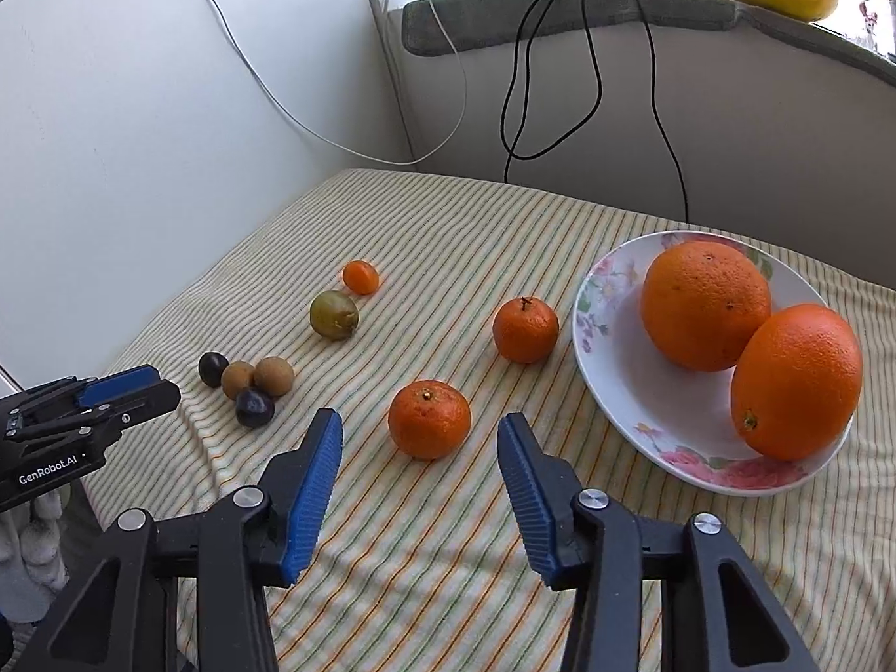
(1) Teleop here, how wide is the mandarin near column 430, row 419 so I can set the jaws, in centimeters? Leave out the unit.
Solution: 3.9
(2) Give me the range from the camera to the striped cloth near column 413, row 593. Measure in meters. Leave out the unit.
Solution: 0.144
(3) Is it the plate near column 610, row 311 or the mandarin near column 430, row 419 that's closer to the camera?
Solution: mandarin
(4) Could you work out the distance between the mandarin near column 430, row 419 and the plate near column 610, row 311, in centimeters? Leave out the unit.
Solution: 11.8
